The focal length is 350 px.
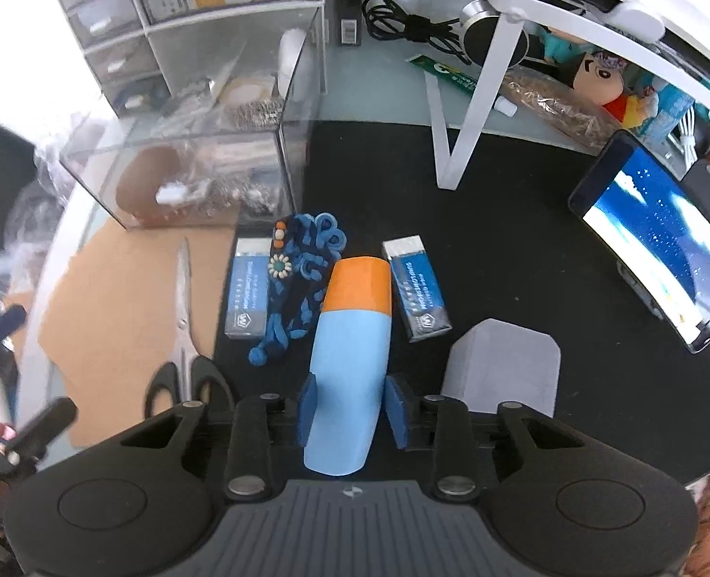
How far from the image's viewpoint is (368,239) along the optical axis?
0.739 feet

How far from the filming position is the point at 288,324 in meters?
0.196

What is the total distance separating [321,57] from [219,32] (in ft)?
0.286

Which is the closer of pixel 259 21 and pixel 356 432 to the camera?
pixel 356 432

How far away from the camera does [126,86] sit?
0.243 meters

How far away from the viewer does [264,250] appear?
20.7 centimetres

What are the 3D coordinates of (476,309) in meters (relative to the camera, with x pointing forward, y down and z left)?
(0.208, 0.013, -0.074)

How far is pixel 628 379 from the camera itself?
19.0 centimetres

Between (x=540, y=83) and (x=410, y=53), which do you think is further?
(x=410, y=53)

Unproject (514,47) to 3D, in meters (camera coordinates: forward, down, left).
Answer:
(0.125, -0.113, -0.074)

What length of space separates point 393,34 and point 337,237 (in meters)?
0.269

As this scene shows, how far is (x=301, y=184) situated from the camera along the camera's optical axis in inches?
8.73

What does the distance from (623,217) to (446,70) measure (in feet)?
0.698

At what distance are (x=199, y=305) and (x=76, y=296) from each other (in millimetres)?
110

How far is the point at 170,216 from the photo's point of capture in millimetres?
216

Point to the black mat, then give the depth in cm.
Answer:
[501,188], 24.2 cm

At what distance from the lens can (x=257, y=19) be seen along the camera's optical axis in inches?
8.16

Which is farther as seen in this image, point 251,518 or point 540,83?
point 540,83
